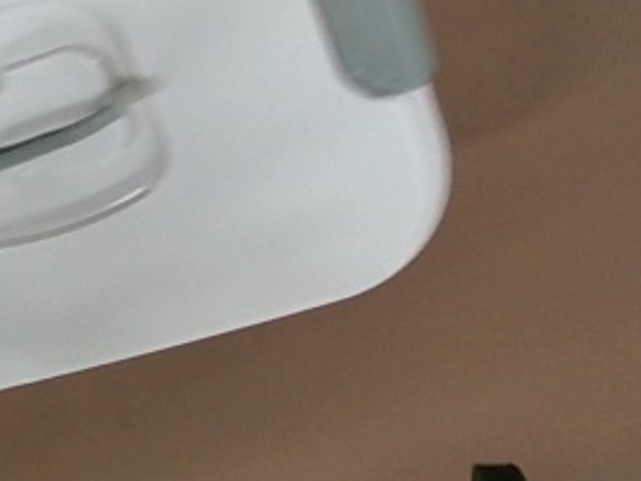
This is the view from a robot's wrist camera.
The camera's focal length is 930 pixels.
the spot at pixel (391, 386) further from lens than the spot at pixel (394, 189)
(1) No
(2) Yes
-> (2) Yes
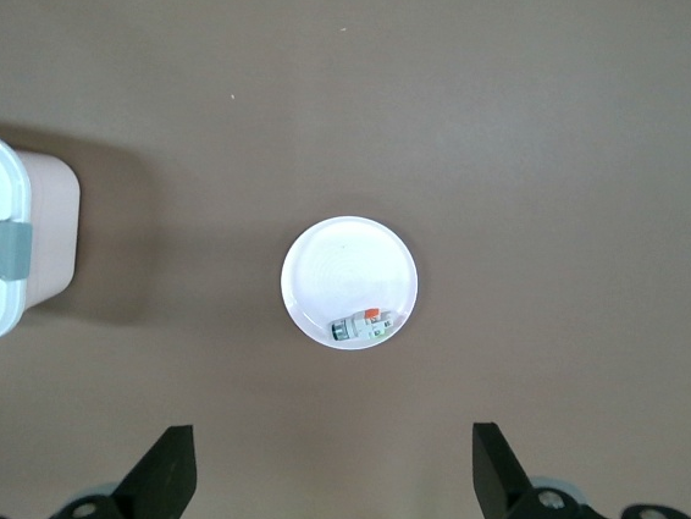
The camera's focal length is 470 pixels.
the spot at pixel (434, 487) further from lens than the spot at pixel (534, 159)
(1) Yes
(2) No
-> (1) Yes
